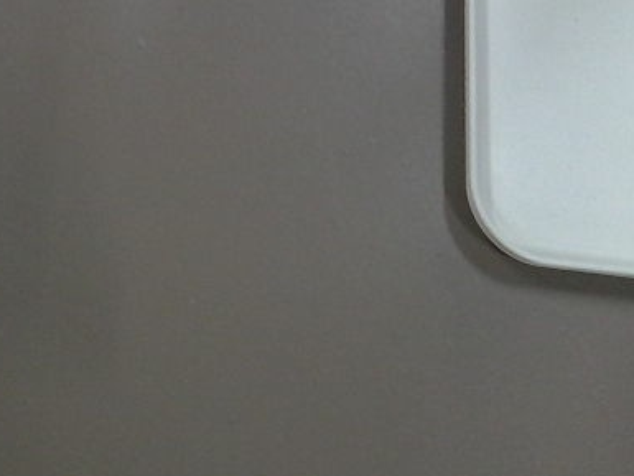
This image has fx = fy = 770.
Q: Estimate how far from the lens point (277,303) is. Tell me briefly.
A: The distance between the lens and point (277,303) is 31.4 centimeters.
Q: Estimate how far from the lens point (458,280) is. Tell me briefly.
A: The distance between the lens and point (458,280) is 33.7 centimeters.
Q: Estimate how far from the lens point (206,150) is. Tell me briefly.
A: The distance between the lens and point (206,150) is 32.4 centimeters.
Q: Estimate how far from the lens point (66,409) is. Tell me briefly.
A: The distance between the lens and point (66,409) is 28.3 centimeters.
